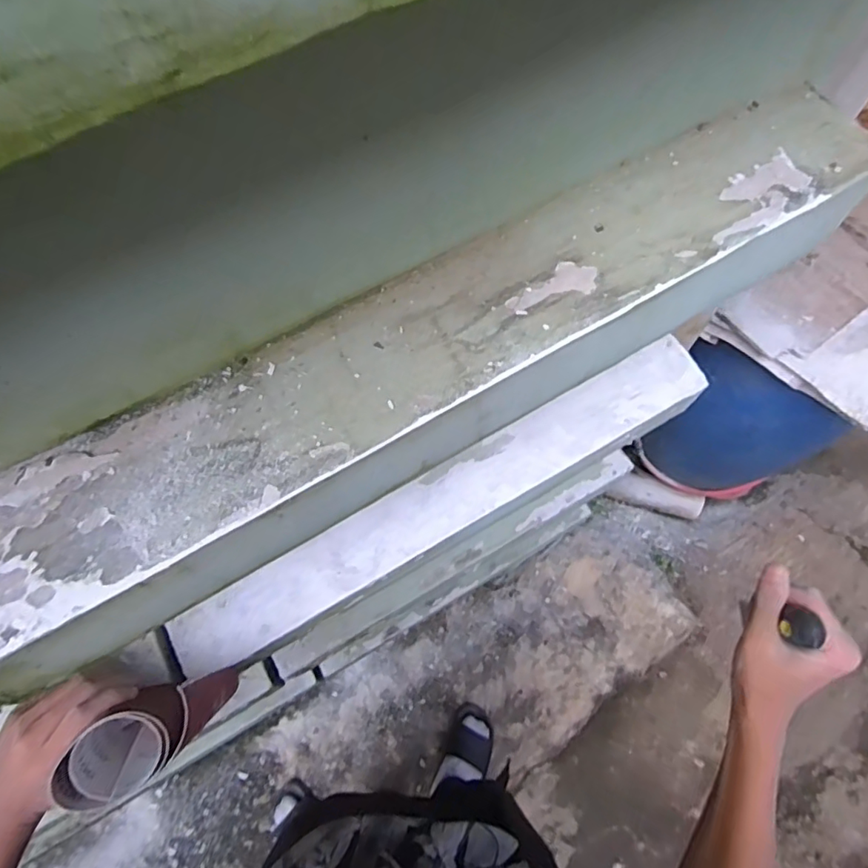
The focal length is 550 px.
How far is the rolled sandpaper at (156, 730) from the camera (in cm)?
44.0
